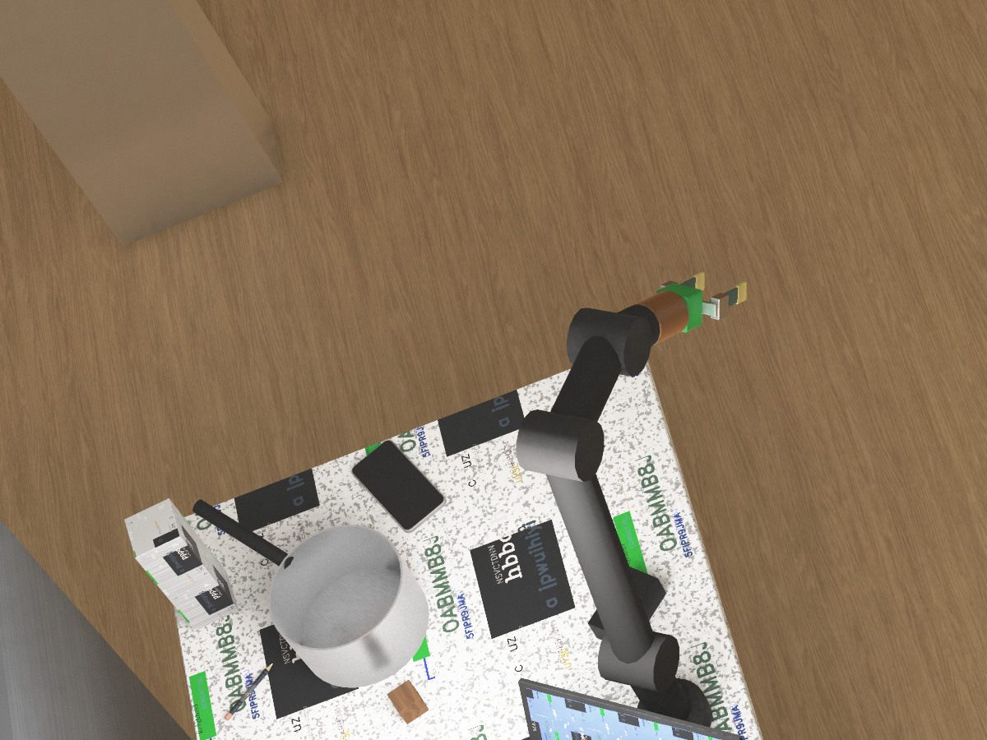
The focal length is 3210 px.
Q1. Estimate the real-world distance between the box at x=181, y=564 and the pencil at x=247, y=692. I need it in meters. Format: JSON
A1. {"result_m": 0.21}

Q2. How far off is the pencil at x=247, y=692 from whoever took this picture (meters)? Format: JSON
A2. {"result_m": 4.53}

Q3. Between the cube at x=408, y=701 and the pot at x=340, y=600, how far is it (meters)? Format: JSON
A3. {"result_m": 0.24}

Q4. Less than 3 meters between the lens and the point at x=441, y=465? Format: JSON
A4. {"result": false}

Q5. What's the z-distance of the pot at x=340, y=600 from the camera (meters)? Format: JSON
A5. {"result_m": 4.57}

